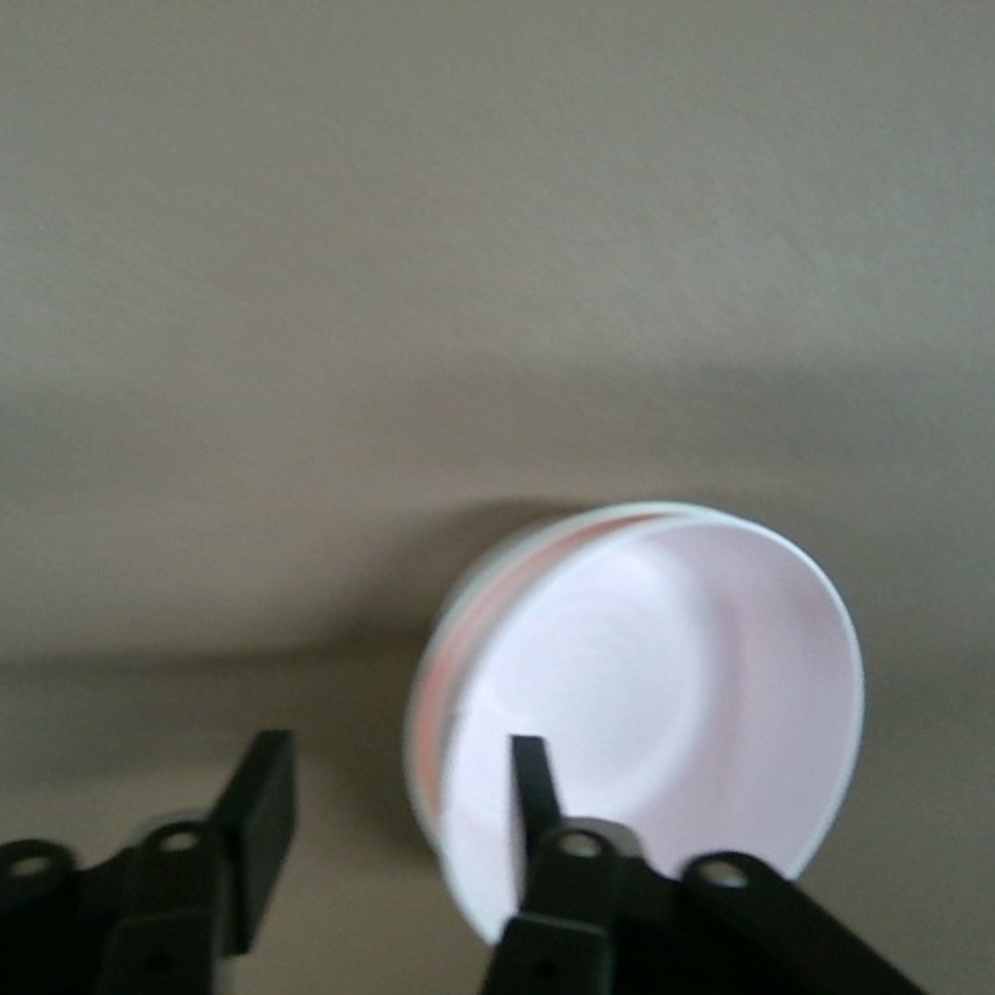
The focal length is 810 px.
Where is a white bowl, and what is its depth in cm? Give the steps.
Pixel: (496, 571)
Opposite edges: (405, 755), (861, 658)
Span in the image = √((861 − 405)² + (755 − 658)²) = 466 px
Actual span ≈ 12.1 cm
Distance = focal length × actual span / span in the image = 810 × 12.1 / 466 = 21.0 cm
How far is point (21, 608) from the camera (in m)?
0.216
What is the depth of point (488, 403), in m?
0.225
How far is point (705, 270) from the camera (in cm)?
22.8
